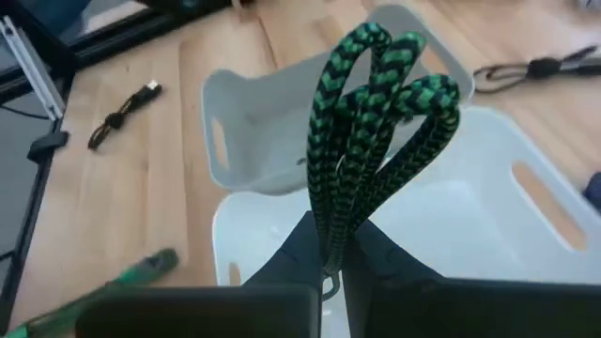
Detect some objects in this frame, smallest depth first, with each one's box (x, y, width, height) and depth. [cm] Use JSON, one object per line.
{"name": "dark blue object", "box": [583, 173, 18, 38], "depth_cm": 21.5}
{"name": "white plastic bin", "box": [213, 107, 388, 231], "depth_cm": 23.3}
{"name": "green marker", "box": [4, 249, 174, 89], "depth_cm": 26.7}
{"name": "black usb cable", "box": [473, 46, 128, 48], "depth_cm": 29.4}
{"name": "white plastic bin", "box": [201, 5, 273, 189], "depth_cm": 33.3}
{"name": "black usb cable", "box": [87, 80, 75, 70], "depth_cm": 40.6}

